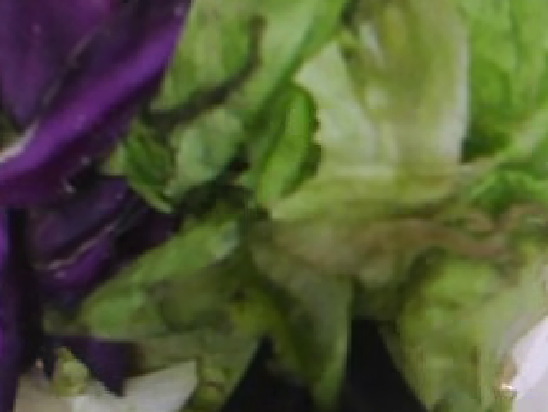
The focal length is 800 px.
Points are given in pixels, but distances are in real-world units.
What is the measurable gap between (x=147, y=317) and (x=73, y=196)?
0.025 meters

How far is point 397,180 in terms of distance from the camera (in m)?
0.099

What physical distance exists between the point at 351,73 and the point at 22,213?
0.200 feet

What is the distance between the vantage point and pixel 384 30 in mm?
98

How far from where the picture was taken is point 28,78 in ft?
0.397

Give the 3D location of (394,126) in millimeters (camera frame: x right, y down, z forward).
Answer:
(15, -10, 98)

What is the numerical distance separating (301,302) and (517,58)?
0.042m

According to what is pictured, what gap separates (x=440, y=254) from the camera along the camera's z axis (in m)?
0.102

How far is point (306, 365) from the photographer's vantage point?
0.100 meters

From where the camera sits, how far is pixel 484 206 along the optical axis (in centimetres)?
10.4

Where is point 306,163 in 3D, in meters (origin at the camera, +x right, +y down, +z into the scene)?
(0.004, -0.005, 0.099)

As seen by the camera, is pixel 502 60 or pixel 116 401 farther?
pixel 116 401

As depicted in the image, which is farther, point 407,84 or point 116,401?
point 116,401

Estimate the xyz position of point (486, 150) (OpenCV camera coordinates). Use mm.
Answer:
(27, -7, 102)

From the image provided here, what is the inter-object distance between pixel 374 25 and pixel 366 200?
0.86 inches

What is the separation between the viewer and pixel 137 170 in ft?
0.401

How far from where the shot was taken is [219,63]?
104 mm

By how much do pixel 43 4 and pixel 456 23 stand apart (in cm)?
5.9

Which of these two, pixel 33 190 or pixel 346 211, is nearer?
pixel 346 211

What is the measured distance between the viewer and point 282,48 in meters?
0.099
